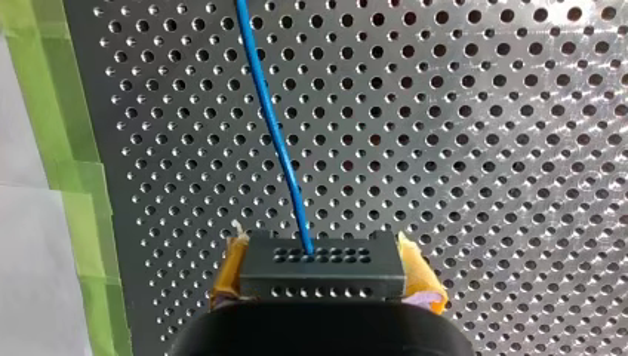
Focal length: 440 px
- Could you estimate how far pixel (x=33, y=82) is from the camera? I need it in m.
- approx. 0.33 m
- what's the real distance pixel (x=419, y=100) to pixel (x=550, y=104)
I need it in m.
- approx. 0.08 m
- Report the depth value at pixel (x=197, y=285). I need it in m.
- approx. 0.39 m
- Judging from the image, how far is pixel (x=296, y=46) from pixel (x=197, y=285)? I need it in m.
- approx. 0.22 m
- what depth is pixel (x=550, y=104) at
I need it in m.
- approx. 0.30 m
- Work out how far pixel (x=526, y=92) is from the camera's viewpoint. I need it in m.
- approx. 0.30 m
- What distance is pixel (x=296, y=46) from the camera at? I need it in m.
- approx. 0.30 m
- How far do you reckon pixel (x=526, y=92) is from pixel (x=33, y=82)? I need it in m.
- approx. 0.35 m
